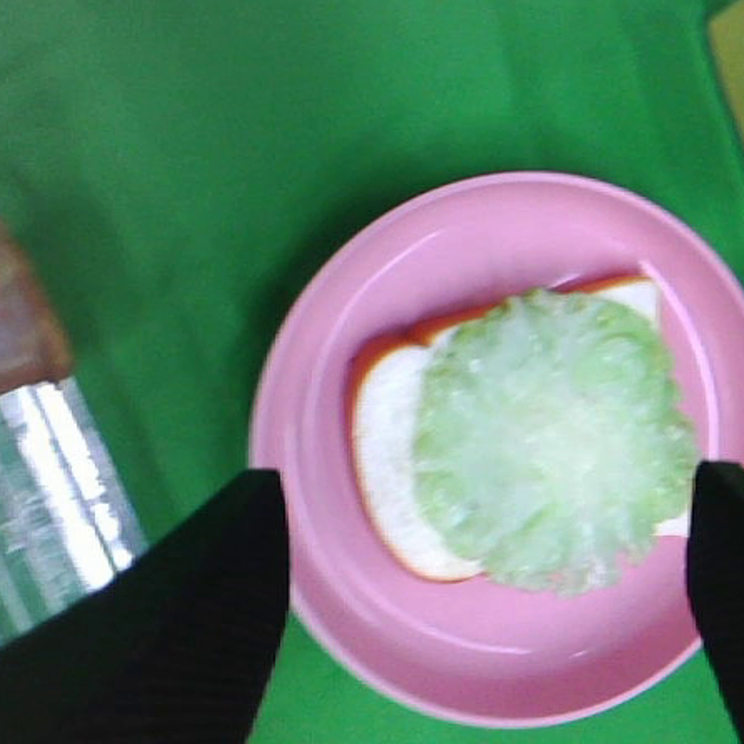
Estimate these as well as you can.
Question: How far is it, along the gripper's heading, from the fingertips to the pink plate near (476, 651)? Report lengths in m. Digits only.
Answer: 0.150

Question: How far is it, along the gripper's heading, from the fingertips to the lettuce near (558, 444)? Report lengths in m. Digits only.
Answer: 0.169

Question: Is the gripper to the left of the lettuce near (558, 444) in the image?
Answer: Yep

